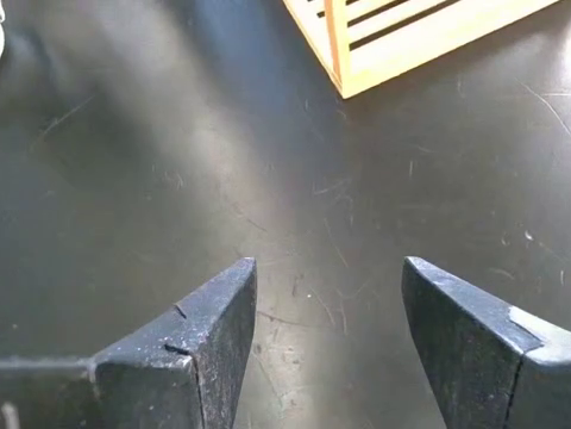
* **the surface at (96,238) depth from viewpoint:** 13.6 inches.
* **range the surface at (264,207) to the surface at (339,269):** 3.2 inches.
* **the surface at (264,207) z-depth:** 12.6 inches.
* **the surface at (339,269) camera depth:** 11.2 inches.
